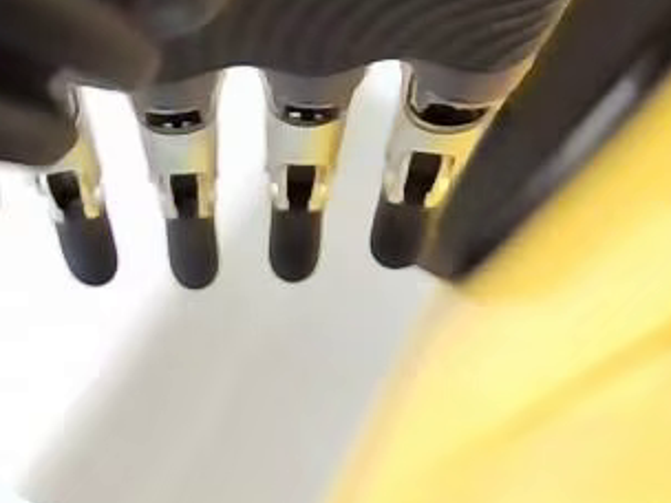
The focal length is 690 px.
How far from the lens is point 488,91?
107 millimetres

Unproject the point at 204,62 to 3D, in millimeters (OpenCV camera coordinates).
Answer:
(-16, -23, 89)

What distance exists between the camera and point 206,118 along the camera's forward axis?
0.13 meters

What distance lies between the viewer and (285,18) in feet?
0.28

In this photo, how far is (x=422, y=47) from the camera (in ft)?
0.30

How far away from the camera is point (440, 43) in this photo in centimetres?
9.3

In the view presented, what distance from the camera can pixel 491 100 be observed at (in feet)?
0.37

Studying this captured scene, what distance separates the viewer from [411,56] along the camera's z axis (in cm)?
9.5

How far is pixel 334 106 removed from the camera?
128 mm

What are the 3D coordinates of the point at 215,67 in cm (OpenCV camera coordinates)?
(-1.5, -2.3, 9.1)

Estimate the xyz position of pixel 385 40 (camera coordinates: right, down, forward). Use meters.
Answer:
(0.005, -0.024, 0.090)

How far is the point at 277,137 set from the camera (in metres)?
0.14
